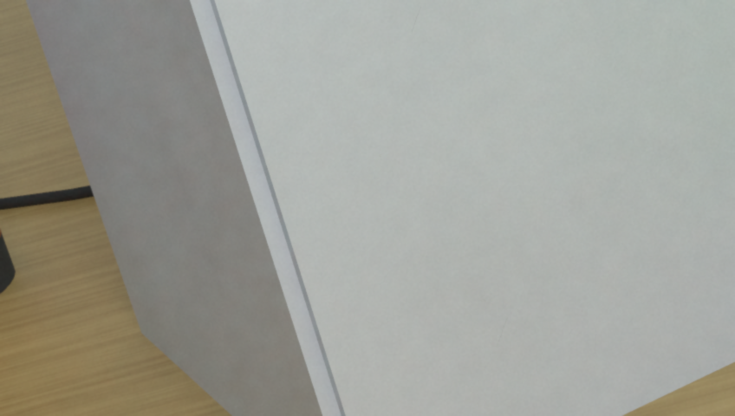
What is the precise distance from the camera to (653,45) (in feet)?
1.55

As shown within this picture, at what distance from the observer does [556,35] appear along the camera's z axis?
1.520ft

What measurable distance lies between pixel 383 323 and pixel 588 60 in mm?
75

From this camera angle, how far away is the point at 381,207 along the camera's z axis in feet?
1.49

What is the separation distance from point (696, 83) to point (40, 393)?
22.8cm

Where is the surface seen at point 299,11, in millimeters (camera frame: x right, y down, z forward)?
(-14, -41, 438)

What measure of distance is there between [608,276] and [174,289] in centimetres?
13.2

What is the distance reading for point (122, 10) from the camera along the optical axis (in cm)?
48.9

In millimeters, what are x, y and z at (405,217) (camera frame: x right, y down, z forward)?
(8, 2, 458)

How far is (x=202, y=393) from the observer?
57.2 cm

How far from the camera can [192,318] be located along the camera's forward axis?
1.809ft

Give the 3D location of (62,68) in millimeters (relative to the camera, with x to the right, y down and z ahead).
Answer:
(-85, -39, 581)

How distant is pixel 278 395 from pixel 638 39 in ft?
0.39

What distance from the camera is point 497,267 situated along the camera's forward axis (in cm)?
47.0

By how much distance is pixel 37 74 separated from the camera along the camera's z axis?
967 mm

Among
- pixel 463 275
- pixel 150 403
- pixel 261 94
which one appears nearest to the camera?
pixel 261 94

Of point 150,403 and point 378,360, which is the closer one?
point 378,360

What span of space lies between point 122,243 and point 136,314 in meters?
0.03

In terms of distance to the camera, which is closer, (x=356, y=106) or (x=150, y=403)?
(x=356, y=106)

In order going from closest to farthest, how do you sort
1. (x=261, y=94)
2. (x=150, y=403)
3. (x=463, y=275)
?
(x=261, y=94) → (x=463, y=275) → (x=150, y=403)

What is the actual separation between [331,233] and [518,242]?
0.152 ft

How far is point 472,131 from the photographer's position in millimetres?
460
